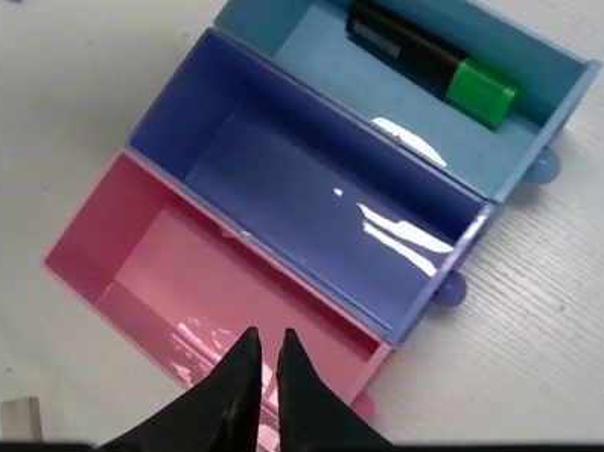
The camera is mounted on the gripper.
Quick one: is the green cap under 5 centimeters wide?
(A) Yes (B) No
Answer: A
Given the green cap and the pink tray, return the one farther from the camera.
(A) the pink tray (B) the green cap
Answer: A
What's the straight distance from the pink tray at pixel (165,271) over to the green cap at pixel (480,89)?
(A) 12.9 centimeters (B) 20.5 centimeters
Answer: B
